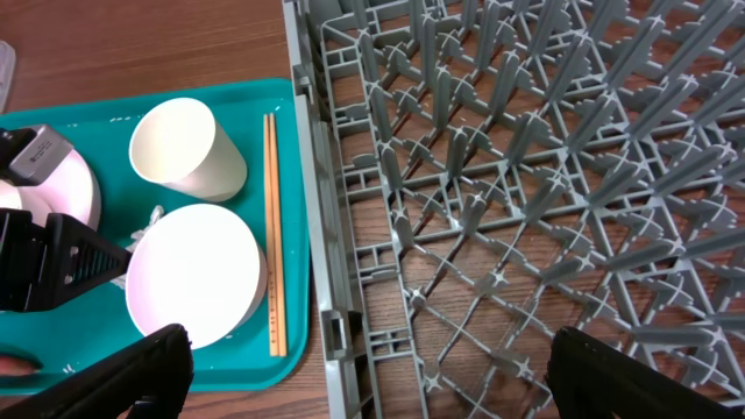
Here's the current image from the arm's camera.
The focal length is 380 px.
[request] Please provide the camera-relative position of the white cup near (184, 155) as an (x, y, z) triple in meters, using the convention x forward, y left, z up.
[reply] (0.315, 0.154, 0.043)
